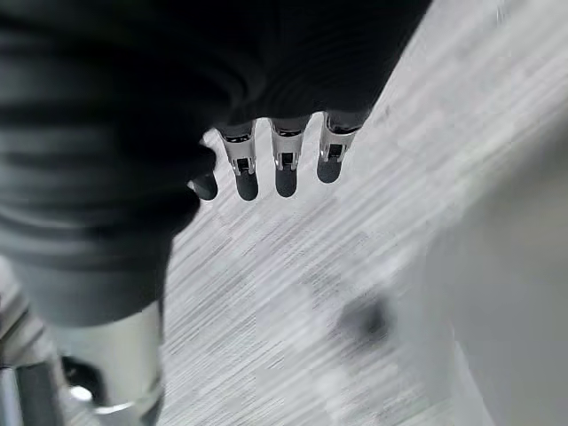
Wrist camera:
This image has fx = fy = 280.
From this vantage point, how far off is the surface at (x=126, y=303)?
Depth: 66mm.
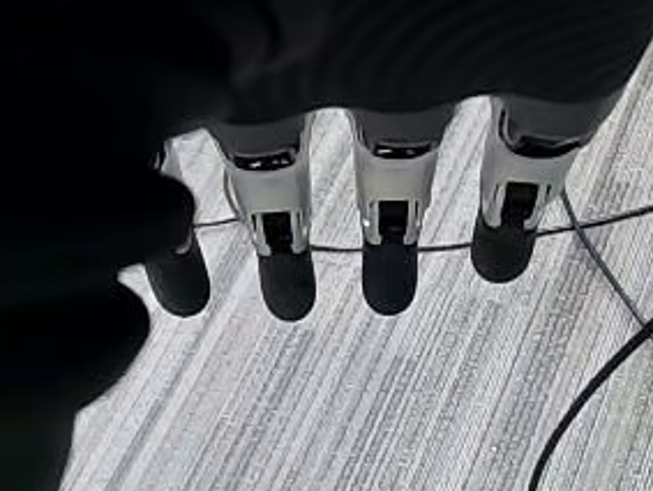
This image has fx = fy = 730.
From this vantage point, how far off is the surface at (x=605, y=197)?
Depth: 741mm.
